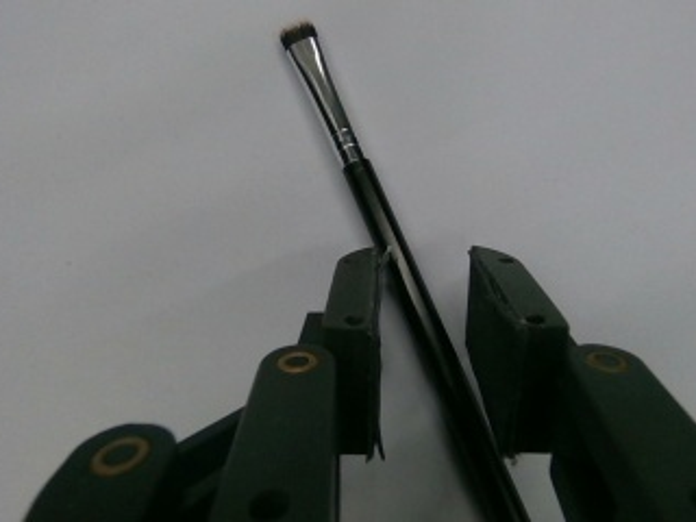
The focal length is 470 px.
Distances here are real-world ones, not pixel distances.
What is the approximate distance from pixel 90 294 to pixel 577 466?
0.112 metres

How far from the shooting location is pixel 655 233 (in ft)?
0.367

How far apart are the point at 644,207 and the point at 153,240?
0.407ft

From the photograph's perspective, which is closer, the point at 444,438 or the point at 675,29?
the point at 444,438

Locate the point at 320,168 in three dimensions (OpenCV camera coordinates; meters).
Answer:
(-0.007, -0.024, 0.124)

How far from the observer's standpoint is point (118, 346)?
0.115m

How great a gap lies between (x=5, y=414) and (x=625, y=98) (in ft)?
0.567

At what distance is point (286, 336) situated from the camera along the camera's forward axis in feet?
0.371

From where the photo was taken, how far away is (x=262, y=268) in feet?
0.387

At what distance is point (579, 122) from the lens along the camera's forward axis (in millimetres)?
121

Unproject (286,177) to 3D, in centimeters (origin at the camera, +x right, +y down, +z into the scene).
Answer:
(-1.6, -2.2, 12.4)

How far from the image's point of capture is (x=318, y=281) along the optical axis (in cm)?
11.6

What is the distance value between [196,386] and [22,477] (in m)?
0.042

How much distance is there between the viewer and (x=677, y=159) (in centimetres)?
11.6

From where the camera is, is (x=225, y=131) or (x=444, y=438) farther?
(x=225, y=131)

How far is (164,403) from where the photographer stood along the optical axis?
0.364 feet

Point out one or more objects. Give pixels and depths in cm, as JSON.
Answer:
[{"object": "thin black makeup brush", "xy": [351, 164], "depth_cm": 12.1}]
